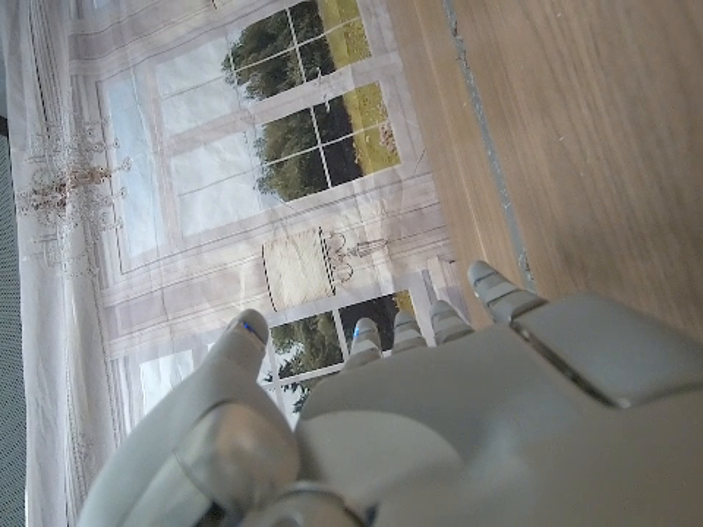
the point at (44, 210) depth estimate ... 25 inches
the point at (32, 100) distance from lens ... 27 inches
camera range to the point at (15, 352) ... 44 inches
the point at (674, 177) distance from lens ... 5 inches
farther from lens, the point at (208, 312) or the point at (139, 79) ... the point at (139, 79)
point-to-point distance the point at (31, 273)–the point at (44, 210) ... 5 inches
